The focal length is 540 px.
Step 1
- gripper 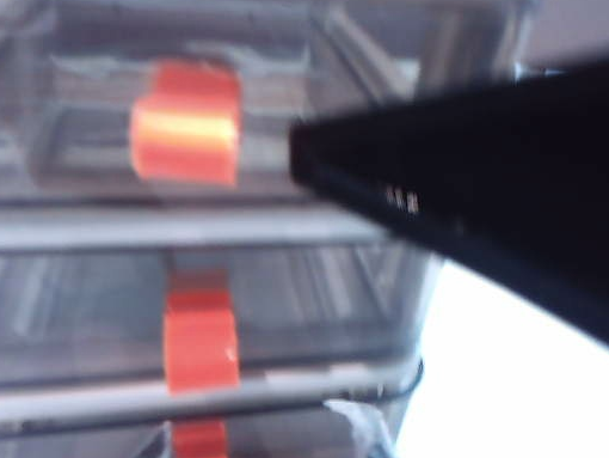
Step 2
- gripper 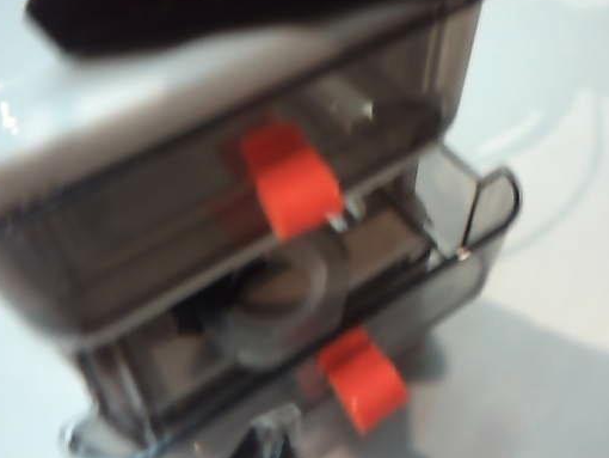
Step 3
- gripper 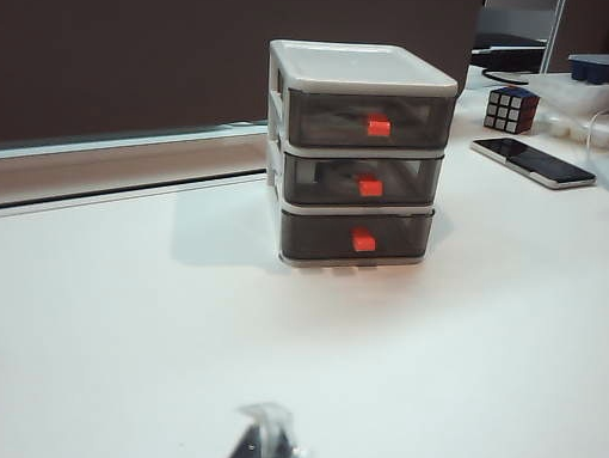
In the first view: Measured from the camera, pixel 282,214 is 12.2 cm away.
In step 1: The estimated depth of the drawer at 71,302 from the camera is 12.8 cm.
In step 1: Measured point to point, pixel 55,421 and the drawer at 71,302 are 3.7 cm apart.
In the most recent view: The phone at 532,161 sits 73.2 cm from the camera.
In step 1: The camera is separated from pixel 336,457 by 17.7 cm.
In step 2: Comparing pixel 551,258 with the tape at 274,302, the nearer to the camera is the tape at 274,302.
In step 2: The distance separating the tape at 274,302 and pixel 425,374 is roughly 8.6 cm.
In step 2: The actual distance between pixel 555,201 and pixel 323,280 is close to 15.6 cm.
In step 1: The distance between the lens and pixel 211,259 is 12.8 cm.
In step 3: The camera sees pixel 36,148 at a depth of 64.5 cm.
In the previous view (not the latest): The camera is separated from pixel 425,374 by 22.3 cm.
